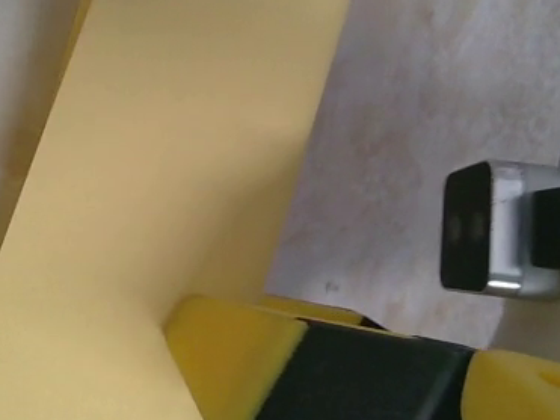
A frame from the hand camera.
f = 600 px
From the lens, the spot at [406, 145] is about 33.7 cm away.
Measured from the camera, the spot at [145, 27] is 14.8 cm away.
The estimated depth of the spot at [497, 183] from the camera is 18.1 cm.
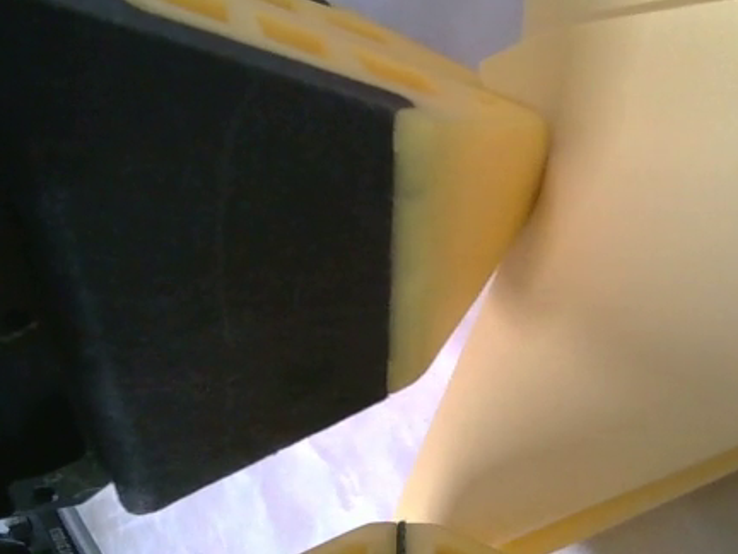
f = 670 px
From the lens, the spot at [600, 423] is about 9.2 cm away.
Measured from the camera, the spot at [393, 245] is 7.0 cm away.
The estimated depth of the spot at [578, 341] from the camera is 9.5 cm.
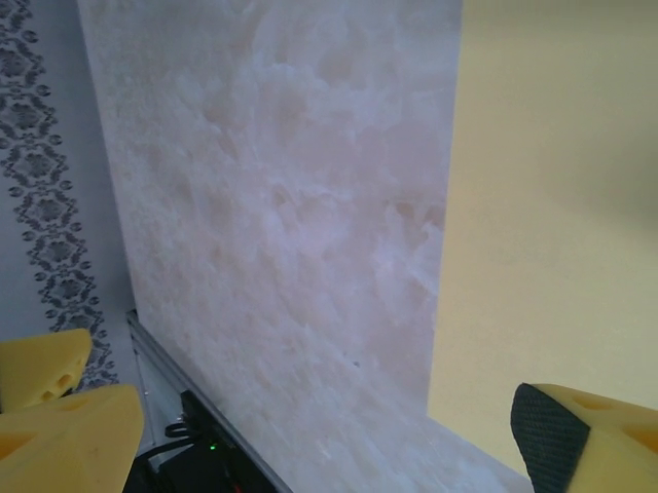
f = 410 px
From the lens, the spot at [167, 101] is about 33.7 cm away.
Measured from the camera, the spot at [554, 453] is 7.8 cm away.
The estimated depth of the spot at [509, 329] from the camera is 15.9 cm.
